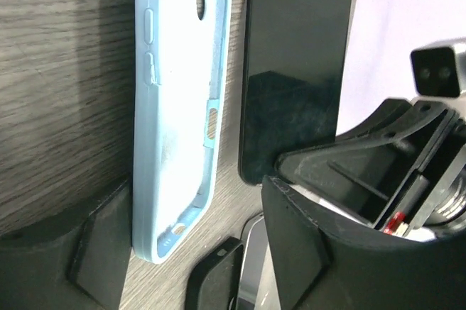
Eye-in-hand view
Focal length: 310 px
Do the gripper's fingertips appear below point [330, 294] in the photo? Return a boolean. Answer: False
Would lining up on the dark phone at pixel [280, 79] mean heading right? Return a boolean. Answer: True
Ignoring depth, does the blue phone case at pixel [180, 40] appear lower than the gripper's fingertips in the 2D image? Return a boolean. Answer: False
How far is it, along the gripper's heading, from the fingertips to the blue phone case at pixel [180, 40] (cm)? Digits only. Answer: 4.6
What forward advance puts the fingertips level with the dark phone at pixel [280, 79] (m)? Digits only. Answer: 0.093
